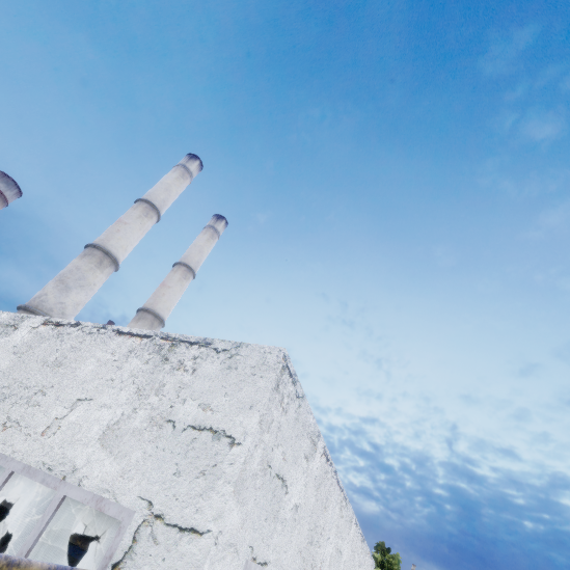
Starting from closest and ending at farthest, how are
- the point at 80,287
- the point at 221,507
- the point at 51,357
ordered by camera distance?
the point at 221,507
the point at 51,357
the point at 80,287

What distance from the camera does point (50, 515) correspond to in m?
4.38

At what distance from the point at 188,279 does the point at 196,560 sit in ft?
98.8

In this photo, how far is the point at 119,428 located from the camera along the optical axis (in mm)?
5105

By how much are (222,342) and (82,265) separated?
2110 centimetres

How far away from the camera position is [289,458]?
5.86 metres

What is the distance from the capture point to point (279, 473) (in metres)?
5.48

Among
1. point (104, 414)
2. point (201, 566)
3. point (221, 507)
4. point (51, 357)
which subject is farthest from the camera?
point (51, 357)

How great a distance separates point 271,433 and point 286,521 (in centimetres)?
217

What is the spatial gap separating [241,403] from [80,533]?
33.8 ft

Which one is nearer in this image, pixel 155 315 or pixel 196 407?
pixel 196 407

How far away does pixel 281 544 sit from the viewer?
5.71m

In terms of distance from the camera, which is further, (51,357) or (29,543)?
(51,357)

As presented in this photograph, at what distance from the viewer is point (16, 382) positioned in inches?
255

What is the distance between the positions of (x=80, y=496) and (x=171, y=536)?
167 centimetres

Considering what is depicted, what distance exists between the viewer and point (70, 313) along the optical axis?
833 inches

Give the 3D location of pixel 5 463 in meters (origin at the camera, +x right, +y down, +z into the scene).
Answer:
(-4.61, 2.95, 5.17)

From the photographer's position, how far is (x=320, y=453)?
25.6ft

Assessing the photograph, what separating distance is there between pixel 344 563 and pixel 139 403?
1121 centimetres

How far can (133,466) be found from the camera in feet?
15.0

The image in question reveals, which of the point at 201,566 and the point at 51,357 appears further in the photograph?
the point at 51,357

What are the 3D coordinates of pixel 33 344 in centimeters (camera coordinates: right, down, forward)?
(-566, 135, 724)

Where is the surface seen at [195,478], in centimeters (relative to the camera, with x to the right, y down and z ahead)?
(-120, 259, 426)
